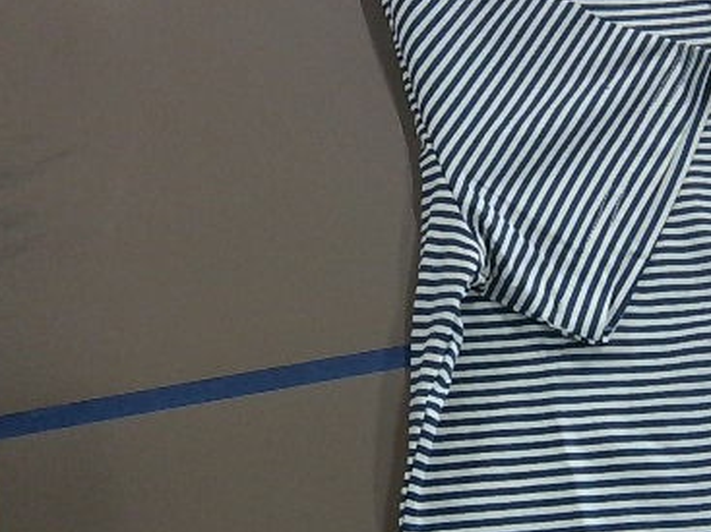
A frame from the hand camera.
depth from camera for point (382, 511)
366 mm

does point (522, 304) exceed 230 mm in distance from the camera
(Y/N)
Y

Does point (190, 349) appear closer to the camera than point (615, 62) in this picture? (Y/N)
Y

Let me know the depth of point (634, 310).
401 mm

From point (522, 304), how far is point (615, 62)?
138 mm

